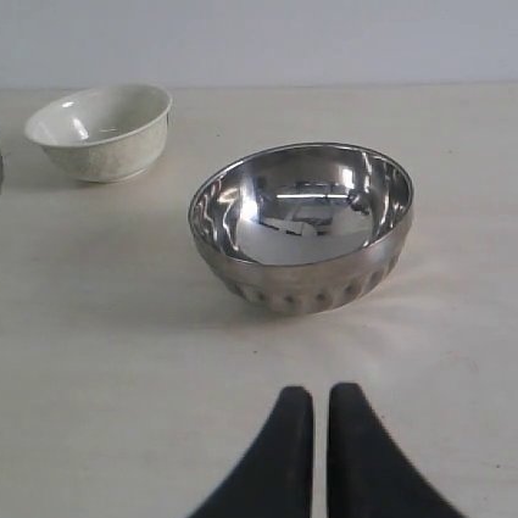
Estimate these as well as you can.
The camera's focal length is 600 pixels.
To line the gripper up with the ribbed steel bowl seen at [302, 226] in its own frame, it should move 0.008 metres left and 0.036 metres down.
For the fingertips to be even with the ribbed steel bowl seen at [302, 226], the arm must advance 0.266 metres.
